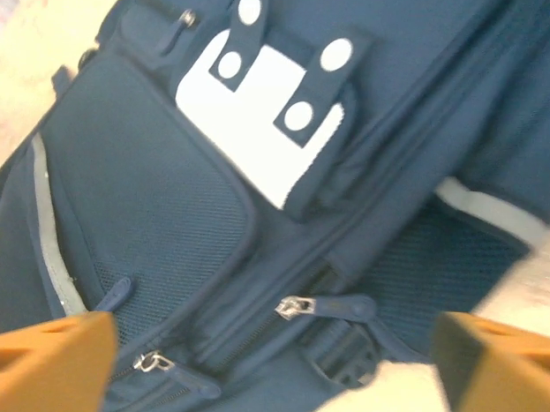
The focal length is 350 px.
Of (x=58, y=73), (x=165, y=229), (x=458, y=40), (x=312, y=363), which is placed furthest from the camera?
(x=58, y=73)

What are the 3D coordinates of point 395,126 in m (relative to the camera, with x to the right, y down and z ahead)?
(0.056, -0.037, 0.161)

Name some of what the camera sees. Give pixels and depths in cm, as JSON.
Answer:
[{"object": "strap buckle", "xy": [340, 355], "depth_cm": 16.7}]

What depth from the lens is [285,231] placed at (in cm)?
17.9

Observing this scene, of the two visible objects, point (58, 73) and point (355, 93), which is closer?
point (355, 93)

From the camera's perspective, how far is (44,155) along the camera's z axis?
0.898 feet

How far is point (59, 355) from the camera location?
72 millimetres

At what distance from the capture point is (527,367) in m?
0.065

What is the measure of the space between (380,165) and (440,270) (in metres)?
0.055

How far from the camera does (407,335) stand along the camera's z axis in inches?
6.27

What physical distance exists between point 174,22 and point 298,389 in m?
0.245

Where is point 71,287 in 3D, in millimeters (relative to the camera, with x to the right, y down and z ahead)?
(-126, 50, 213)

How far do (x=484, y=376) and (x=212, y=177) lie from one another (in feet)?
0.503

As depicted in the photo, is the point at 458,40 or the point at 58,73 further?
the point at 58,73

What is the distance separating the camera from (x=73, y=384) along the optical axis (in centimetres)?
7.7

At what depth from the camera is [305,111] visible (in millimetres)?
173

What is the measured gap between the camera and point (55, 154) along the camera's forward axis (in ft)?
0.877

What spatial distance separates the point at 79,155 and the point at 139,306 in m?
0.131
